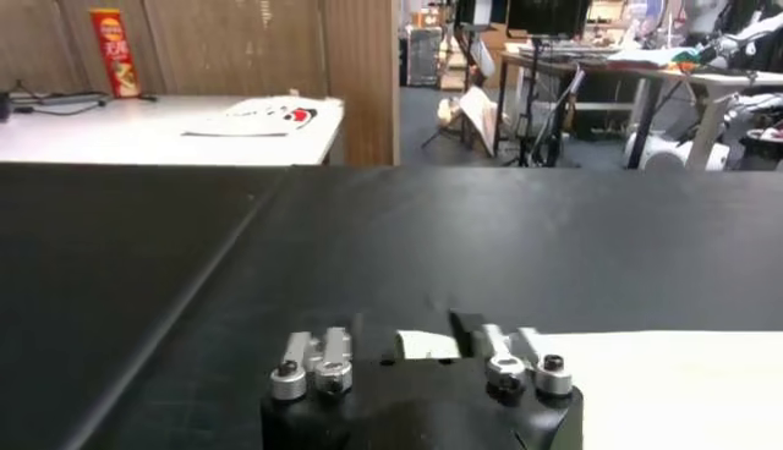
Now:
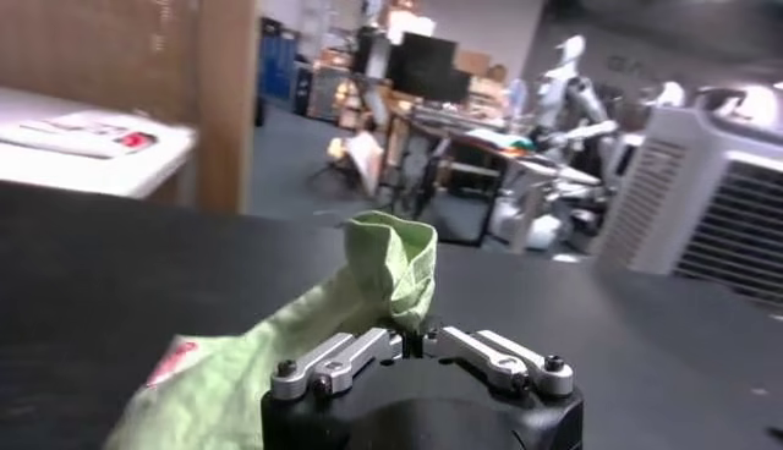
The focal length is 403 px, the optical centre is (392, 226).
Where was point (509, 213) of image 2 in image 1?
[659, 146]
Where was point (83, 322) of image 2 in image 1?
[351, 286]
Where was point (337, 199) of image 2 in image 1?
[455, 162]
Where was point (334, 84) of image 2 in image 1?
[431, 45]
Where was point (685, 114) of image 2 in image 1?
out of view
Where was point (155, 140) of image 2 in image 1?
[314, 112]
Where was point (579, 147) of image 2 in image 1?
[751, 49]
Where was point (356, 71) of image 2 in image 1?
[460, 21]
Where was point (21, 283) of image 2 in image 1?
[275, 252]
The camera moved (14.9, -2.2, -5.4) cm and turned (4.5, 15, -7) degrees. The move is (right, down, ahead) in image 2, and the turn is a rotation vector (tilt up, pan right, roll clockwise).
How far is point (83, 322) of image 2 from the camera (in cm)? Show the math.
Same point in image 1: (351, 286)
Lens distortion: small
Without the rotation = (351, 286) rotated by (-4.5, -15, 7) degrees = (228, 311)
Parallax in x = 228 − 83 = 145 px
Pixels from centre = 228 − 392 = -164 px
Depth = (focal length × move right − pixels from centre × move ahead) ÷ parallax = (403 × 14.9 − (-164) × (-5.4)) ÷ 145 = (6004.7 − 885.6) ÷ 145 = 5119.1 ÷ 145 = 35.3 cm
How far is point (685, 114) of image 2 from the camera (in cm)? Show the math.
Same point in image 1: out of view, so can't triangulate
Estimated depth ≈ 125.6 cm
